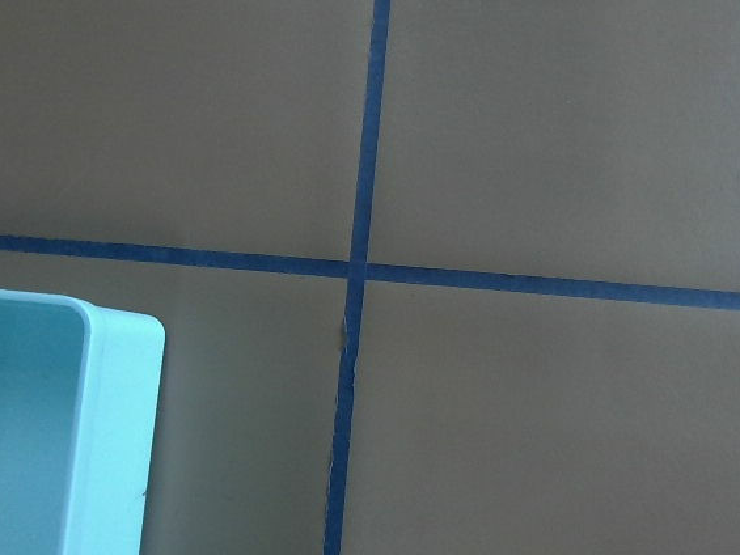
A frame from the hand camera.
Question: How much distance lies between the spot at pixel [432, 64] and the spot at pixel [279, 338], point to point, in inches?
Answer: 7.6 inches

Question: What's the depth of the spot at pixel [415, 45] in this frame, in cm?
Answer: 37.5 centimetres

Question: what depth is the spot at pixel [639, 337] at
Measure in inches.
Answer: 14.0 inches

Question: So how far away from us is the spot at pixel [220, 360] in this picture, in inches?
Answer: 14.6 inches

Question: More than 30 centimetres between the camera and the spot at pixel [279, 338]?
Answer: yes

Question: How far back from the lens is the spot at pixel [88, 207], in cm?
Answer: 38.2 centimetres

